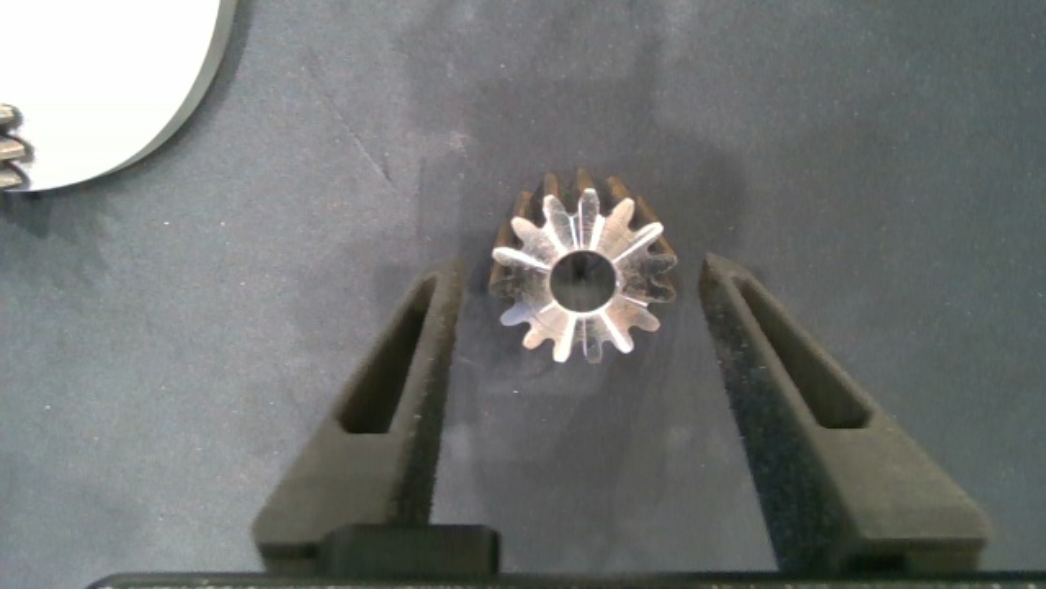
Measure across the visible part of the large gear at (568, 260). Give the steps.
True span ≈ 3.5 cm
Endpoints: (525, 216), (634, 326)
Span in pixels = √((634 − 525)² + (326 − 216)²) = 155 px
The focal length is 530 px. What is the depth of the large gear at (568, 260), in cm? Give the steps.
Depth = focal length × true span ÷ span in pixels = 530 × 3.5 ÷ 155 = 12.0 cm
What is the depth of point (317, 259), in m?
0.146
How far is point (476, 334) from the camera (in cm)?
15.3
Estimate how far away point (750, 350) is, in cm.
9.3
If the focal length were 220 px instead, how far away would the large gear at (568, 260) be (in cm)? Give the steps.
Depth = focal length × true span ÷ span in pixels = 220 × 3.5 ÷ 155 = 5.0 cm
